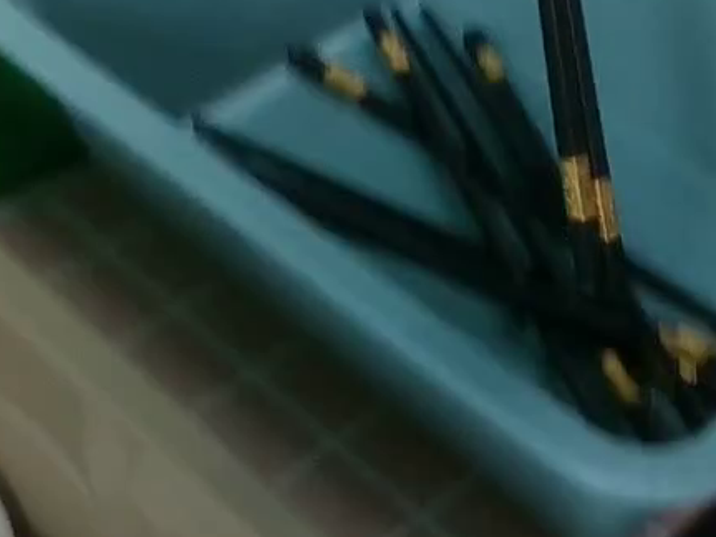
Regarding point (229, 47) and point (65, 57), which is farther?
point (229, 47)

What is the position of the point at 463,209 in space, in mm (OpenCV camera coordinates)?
(38, -21, 534)

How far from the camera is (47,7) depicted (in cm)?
49.6

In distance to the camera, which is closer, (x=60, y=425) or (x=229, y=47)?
(x=60, y=425)

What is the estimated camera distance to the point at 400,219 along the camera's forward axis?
523 mm

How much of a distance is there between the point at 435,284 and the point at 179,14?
135 millimetres

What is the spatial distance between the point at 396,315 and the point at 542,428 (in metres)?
0.05

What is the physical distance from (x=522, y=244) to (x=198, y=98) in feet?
0.46

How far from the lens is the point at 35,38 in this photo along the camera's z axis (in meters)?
0.46

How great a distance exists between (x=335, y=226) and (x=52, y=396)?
165mm

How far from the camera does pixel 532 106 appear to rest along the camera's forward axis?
1.889 ft

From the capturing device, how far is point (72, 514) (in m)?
0.40

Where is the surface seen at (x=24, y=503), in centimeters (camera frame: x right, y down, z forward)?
(-9.2, 6.5, 41.5)

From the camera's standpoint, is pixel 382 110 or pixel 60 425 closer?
pixel 60 425

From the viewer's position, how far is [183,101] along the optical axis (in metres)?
0.56

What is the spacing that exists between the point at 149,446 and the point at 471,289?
0.17m

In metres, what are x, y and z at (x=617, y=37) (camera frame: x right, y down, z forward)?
(0.098, -0.087, 0.563)

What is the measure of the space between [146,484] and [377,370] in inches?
3.61

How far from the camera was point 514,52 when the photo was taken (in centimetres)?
59.2

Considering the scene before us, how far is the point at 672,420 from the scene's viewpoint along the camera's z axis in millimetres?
458

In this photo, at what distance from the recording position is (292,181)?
0.54 m
